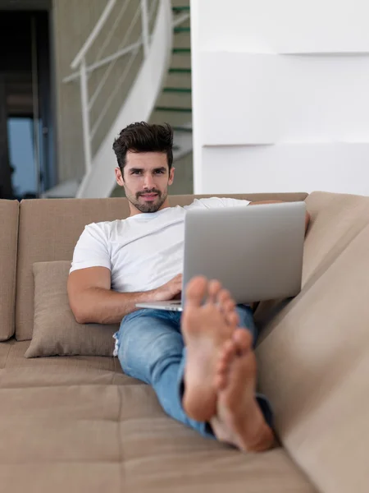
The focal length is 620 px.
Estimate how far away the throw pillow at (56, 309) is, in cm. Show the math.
Edges: (68, 260), (68, 356)
Real size ≈ 27.5 cm
Size in the image = 356 - 260 = 96 px
Depth = focal length · real size / size in the image = 620 · 27.5 / 96 = 177.6 cm
